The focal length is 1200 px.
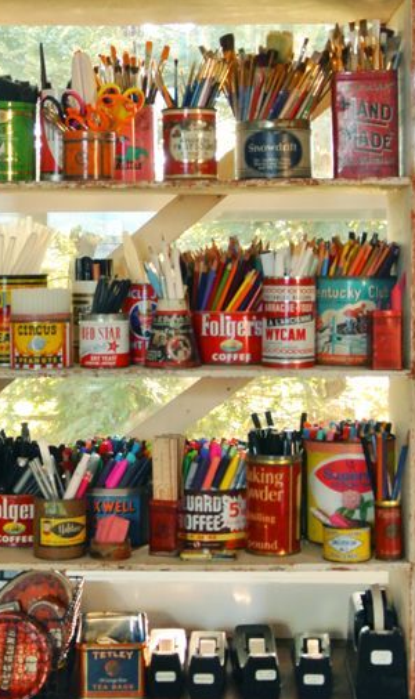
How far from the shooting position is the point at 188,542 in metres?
2.01

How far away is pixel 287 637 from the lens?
90.2 inches

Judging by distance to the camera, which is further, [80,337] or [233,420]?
[233,420]

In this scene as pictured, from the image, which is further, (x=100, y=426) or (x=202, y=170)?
(x=100, y=426)

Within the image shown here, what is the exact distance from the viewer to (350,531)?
196 centimetres

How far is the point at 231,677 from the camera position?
6.82ft

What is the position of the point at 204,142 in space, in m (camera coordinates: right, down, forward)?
(-0.01, -0.34, 1.95)

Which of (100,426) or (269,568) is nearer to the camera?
(269,568)

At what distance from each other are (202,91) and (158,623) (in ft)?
3.26

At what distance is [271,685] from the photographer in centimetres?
197

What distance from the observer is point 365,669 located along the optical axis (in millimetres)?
1947

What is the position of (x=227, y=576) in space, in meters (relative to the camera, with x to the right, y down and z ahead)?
(0.04, 0.43, 2.30)

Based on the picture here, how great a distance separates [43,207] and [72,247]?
10cm

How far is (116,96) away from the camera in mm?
1967

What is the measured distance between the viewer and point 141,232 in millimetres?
2196

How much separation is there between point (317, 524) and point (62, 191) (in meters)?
0.71

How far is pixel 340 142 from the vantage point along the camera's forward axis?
6.35ft

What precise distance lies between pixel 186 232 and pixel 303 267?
0.44 meters

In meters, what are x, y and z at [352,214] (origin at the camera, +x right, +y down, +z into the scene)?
(0.28, -0.26, 2.30)

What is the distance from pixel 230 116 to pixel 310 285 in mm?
545

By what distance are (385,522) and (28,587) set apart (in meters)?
0.61
